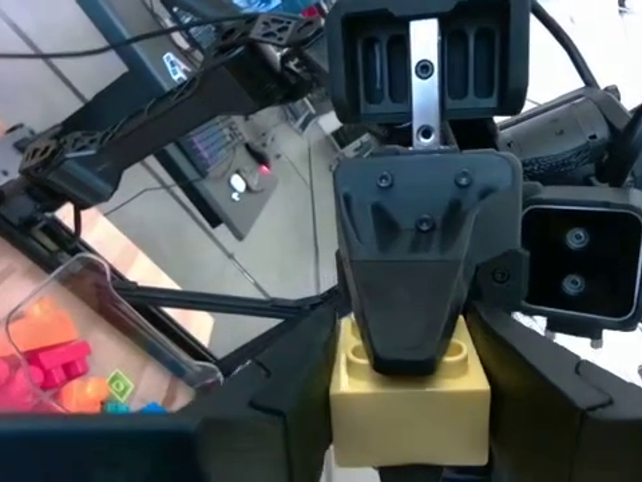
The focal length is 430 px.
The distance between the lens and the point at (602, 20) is 306 centimeters.
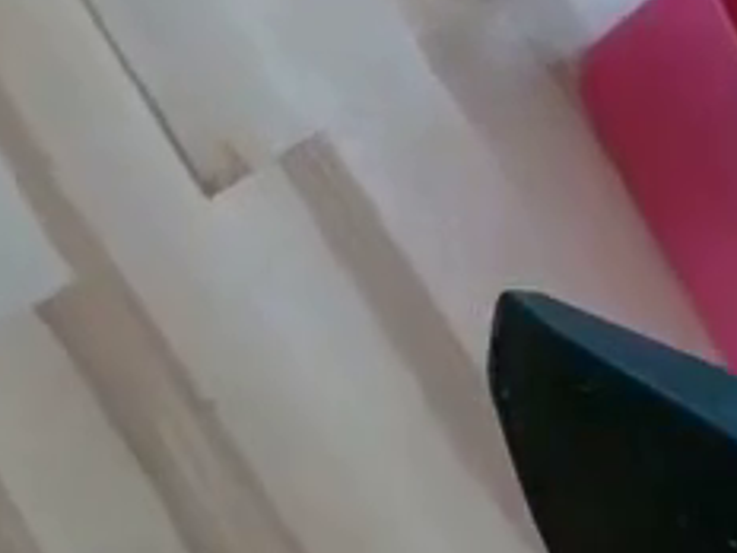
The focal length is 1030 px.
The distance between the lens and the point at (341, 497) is 29 centimeters.
